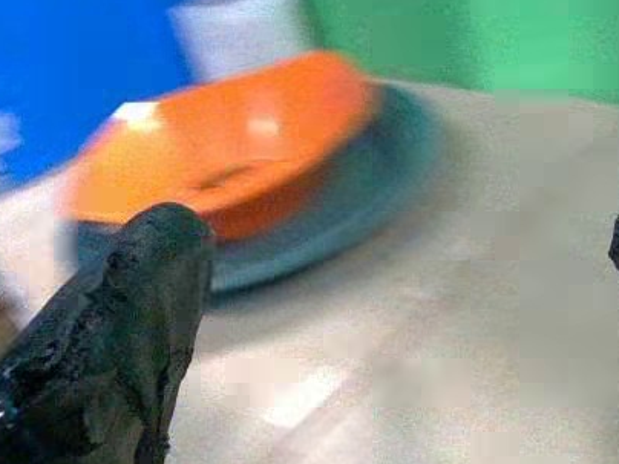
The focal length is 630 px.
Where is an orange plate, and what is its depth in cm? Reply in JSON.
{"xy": [235, 149], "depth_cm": 40.7}
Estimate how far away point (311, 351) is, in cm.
26.5
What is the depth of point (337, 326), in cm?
27.4
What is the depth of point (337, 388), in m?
0.245
